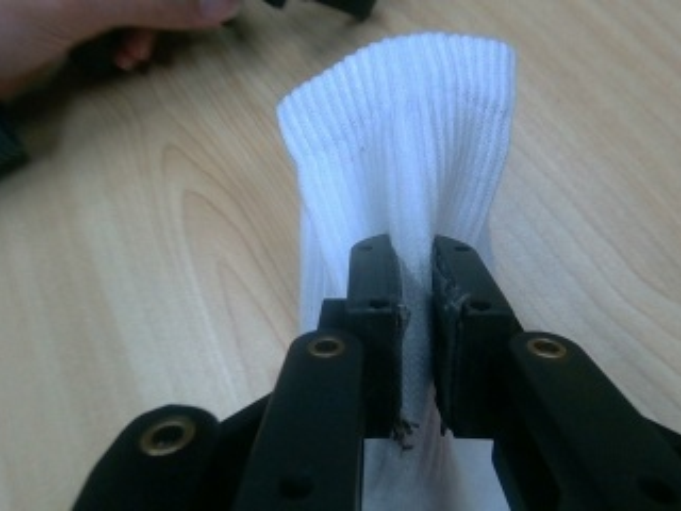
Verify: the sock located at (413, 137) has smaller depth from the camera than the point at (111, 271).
yes
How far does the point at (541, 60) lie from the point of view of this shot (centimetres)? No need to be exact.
20 centimetres
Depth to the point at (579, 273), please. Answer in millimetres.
161 millimetres
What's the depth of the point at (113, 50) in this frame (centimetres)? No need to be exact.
22 centimetres
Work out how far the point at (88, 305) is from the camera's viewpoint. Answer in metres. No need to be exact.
0.19 metres
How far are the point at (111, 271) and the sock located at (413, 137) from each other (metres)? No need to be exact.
0.14 metres
